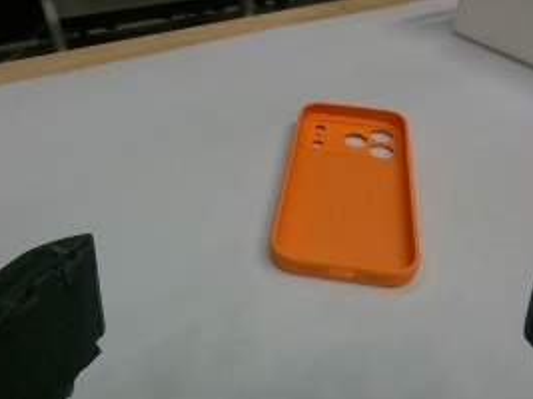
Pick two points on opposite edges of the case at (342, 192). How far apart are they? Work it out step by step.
Physical size ≈ 7.8 cm
Edges: (282, 185), (415, 201)
Size in pixels = √((415 − 282)² + (201 − 185)²) = 134 px
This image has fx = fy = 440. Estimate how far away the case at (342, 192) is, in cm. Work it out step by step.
Depth = focal length × physical size / size in pixels = 440 × 7.8 / 134 = 25.6 cm
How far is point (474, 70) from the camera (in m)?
0.40
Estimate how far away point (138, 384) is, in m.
0.17
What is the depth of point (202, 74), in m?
0.37
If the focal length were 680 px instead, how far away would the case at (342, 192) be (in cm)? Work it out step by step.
Depth = focal length × physical size / size in pixels = 680 × 7.8 / 134 = 39.6 cm
